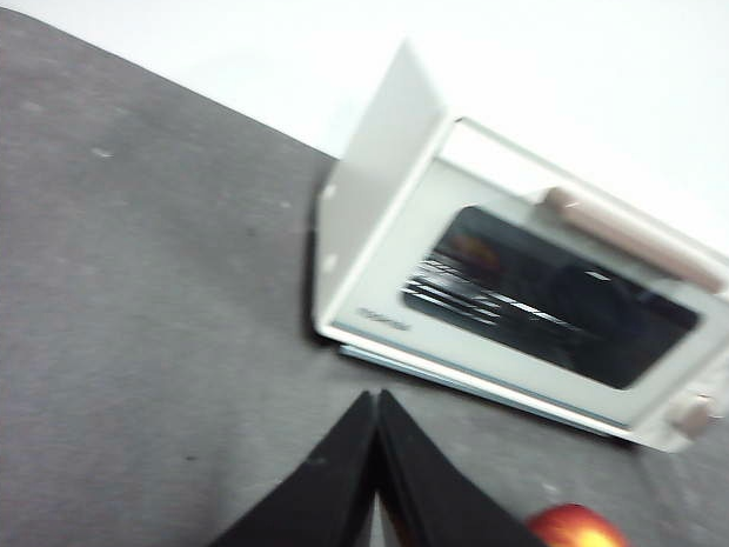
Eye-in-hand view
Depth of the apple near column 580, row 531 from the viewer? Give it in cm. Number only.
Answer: 29.8
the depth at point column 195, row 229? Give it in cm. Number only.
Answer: 45.1
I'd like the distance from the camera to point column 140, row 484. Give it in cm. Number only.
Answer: 26.4
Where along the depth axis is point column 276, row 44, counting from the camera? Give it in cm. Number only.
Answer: 65.1
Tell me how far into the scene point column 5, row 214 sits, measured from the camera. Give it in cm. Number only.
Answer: 36.1
